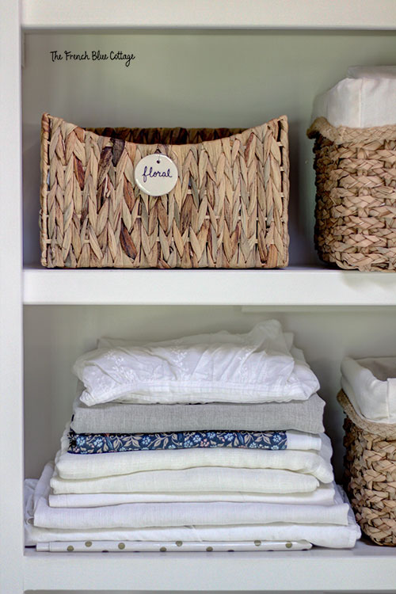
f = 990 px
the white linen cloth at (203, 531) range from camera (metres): 1.24
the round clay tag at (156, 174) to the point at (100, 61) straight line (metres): 0.31
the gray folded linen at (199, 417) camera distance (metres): 1.27
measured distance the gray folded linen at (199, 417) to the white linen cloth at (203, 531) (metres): 0.14
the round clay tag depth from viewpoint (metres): 1.19
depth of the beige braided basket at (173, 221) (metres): 1.20
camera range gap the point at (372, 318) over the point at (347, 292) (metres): 0.26
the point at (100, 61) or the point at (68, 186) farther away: point at (100, 61)
